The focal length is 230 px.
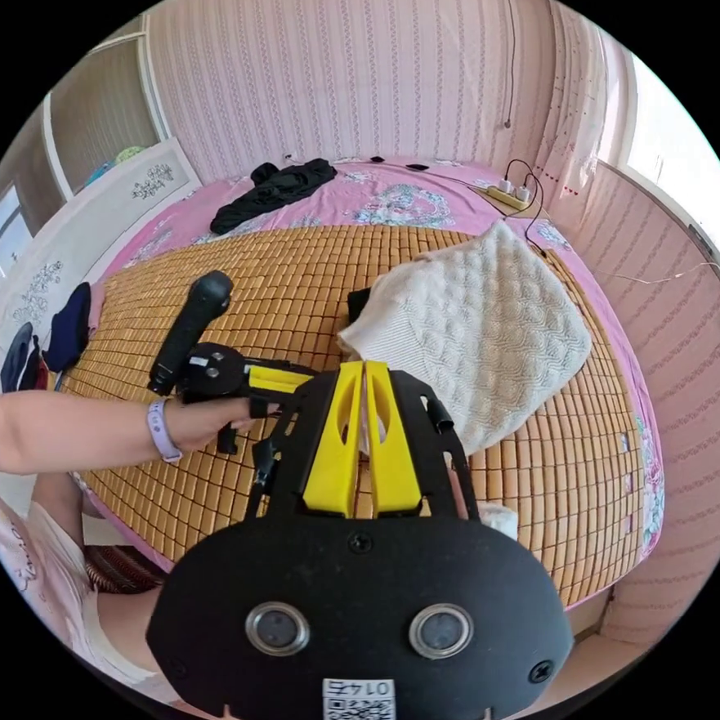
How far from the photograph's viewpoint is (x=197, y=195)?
108.2 cm

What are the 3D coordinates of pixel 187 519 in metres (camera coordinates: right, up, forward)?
(-0.254, -0.232, 0.233)

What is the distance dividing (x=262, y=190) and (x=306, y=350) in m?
0.747

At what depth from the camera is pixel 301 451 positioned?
71mm

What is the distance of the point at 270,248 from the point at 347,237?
20.9 cm

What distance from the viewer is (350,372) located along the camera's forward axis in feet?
0.353

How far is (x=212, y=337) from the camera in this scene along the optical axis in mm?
403

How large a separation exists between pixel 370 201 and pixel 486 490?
0.832m

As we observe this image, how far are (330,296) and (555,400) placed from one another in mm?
438

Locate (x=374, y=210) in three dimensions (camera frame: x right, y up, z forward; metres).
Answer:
(0.045, 0.464, 0.633)

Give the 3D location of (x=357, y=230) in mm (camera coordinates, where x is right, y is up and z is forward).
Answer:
(-7, 344, 564)

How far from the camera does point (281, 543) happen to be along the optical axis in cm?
4.3

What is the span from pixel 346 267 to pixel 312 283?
85 mm

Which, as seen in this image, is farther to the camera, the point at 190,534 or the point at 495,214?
the point at 495,214

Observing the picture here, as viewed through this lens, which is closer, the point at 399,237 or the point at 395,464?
the point at 395,464

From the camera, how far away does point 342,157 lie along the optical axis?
3.713 ft

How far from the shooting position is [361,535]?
4.6 cm

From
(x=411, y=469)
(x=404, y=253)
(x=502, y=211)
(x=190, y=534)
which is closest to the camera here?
(x=411, y=469)

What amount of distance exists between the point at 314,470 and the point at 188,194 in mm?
2076

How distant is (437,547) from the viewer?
0.041 metres

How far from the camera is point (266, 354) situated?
14.71 inches

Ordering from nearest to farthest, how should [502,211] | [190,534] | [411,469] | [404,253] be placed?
[411,469]
[190,534]
[404,253]
[502,211]

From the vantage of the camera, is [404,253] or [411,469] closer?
[411,469]
